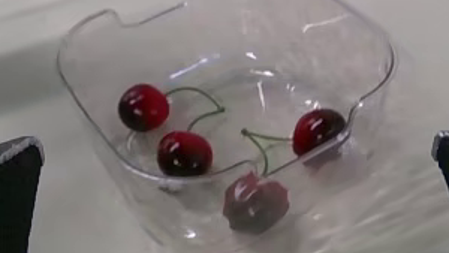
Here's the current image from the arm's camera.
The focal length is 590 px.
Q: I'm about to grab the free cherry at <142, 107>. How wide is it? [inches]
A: 1.2
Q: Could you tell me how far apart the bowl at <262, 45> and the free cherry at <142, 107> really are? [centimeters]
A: 10.3
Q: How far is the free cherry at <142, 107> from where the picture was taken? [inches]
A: 14.3
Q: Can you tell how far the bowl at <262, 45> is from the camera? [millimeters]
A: 410
